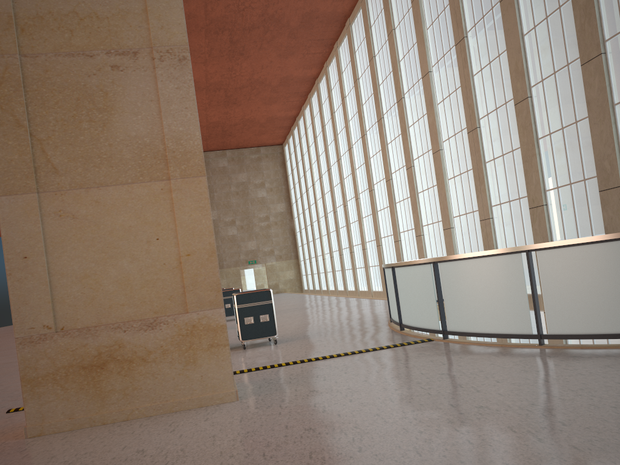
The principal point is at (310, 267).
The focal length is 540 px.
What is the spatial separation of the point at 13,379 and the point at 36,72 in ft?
33.0

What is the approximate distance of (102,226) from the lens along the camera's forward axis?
806 cm

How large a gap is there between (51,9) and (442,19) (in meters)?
18.2

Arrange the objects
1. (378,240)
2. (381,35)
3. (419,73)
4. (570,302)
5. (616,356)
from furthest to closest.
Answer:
(378,240) > (381,35) > (419,73) > (570,302) > (616,356)

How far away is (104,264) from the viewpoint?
8.04 m

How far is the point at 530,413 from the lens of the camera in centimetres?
569

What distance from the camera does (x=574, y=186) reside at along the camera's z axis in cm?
1582

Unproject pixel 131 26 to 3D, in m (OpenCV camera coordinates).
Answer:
(-2.74, -3.70, 8.24)

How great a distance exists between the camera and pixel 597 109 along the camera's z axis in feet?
47.1

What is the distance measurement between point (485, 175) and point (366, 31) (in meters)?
14.9

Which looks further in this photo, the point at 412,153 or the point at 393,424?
the point at 412,153

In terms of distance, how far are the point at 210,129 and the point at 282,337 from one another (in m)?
41.4

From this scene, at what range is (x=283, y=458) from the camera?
5.37 m

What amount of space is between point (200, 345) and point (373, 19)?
26903 millimetres

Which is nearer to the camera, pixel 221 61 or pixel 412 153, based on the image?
pixel 412 153

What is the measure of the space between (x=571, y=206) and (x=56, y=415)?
14756 mm

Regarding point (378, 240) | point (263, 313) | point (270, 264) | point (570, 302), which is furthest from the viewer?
point (270, 264)

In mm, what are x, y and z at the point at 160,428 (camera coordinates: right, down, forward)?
(-2025, 2172, 7239)

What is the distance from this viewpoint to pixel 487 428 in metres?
5.40

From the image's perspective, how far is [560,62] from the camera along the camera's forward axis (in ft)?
51.6

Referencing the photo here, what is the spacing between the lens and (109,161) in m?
8.11

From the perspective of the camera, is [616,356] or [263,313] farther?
[263,313]

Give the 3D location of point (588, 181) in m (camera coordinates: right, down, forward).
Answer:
(7.93, -2.46, 15.24)
